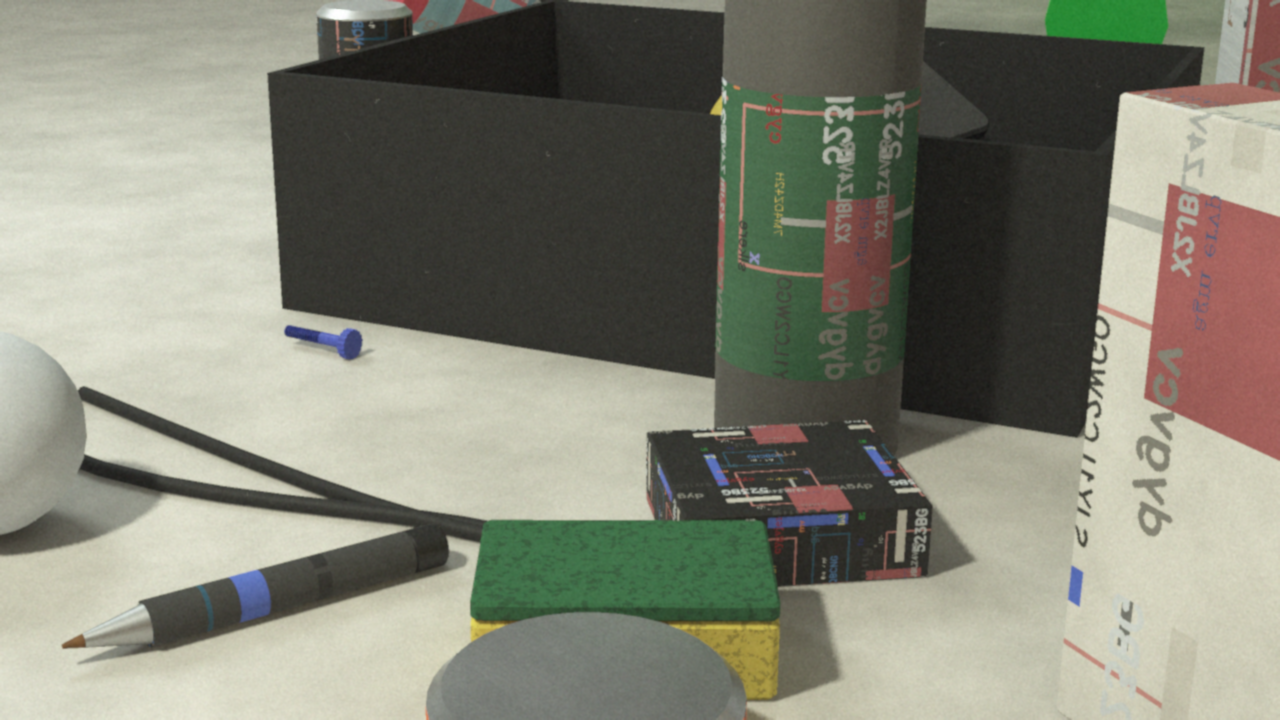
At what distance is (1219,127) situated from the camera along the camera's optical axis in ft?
1.36

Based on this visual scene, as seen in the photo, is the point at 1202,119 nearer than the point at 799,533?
Yes

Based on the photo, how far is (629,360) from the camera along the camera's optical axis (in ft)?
2.59

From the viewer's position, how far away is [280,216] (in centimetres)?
84.9

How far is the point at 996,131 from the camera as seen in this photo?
98.6cm

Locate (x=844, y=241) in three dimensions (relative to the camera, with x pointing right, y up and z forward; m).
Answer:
(0.077, 0.044, 0.639)

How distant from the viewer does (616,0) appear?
1972 millimetres

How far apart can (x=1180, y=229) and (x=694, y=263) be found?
0.35 m

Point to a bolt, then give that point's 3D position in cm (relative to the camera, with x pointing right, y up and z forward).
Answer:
(343,342), at (-13.7, 0.8, 78.7)

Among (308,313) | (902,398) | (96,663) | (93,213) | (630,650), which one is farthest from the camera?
(93,213)

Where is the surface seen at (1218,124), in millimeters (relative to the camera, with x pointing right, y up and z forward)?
(141, 57, 416)

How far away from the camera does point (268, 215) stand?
104.1 cm

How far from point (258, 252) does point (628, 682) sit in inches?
22.57

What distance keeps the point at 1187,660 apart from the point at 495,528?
21.5 cm

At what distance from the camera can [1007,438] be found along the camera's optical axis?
710mm

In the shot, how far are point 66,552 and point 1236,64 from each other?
0.51m

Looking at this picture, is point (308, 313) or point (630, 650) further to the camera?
point (308, 313)

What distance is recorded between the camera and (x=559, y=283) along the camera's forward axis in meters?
0.79
